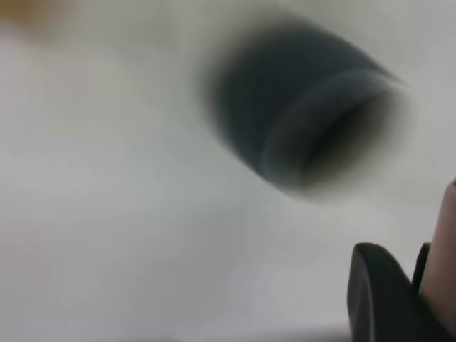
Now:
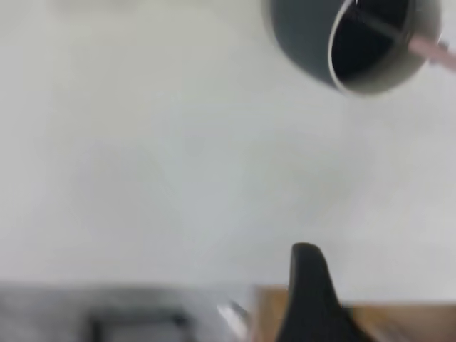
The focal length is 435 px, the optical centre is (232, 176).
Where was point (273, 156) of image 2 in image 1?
[186, 218]
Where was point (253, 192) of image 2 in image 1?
[159, 258]
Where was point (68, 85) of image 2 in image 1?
out of view
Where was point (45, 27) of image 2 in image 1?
out of view
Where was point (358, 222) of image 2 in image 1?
[270, 279]
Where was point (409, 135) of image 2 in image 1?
[328, 192]
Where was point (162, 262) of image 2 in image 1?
out of view
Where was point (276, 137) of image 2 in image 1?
[192, 197]
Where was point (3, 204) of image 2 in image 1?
out of view
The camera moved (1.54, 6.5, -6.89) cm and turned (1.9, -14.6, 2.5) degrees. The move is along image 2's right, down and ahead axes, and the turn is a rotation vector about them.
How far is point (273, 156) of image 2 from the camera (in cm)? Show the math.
Same point in image 1: (186, 218)
Lens distortion: small
With the camera's turn undone = (186, 218) rotated by (-1.9, 14.6, -2.5) degrees = (300, 233)
Disparity in y = 233 - 156 = 77 px
Pixels from centre = 233 - 176 = 57 px
Depth = (focal length × move down - pixels from centre × move ahead) / disparity = (435 × 6.5 - 57 × (-6.89)) / 77 = (2827.5 - (-392.73)) / 77 = 3220.23 / 77 = 41.8 cm
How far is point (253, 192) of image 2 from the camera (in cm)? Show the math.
Same point in image 1: (159, 258)
Lens distortion: small
With the camera's turn undone = (159, 258) rotated by (-1.9, 14.6, -2.5) degrees = (274, 273)
Disparity in y = 273 - 192 = 81 px
Pixels from centre = 273 - 176 = 97 px
Depth = (focal length × move down - pixels from centre × move ahead) / disparity = (435 × 6.5 - 97 × (-6.89)) / 81 = (2827.5 - (-668.33)) / 81 = 3495.83 / 81 = 43.2 cm
